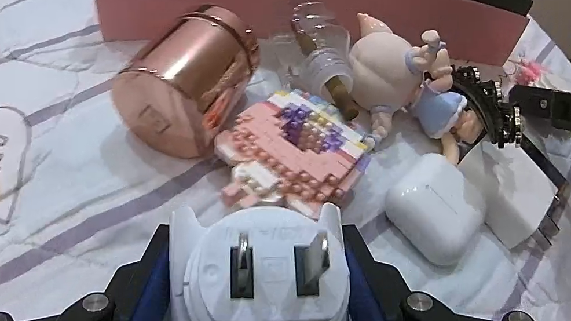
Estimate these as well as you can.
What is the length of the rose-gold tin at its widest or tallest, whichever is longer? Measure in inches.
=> I'd put the rose-gold tin at 2.6 inches.
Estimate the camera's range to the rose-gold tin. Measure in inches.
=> The depth is 4.7 inches.
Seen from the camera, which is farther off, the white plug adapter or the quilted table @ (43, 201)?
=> The quilted table is the farther one.
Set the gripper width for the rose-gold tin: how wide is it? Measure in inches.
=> 1.7 inches
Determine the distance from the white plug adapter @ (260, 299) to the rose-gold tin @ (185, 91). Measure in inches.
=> The distance is about 2.9 inches.
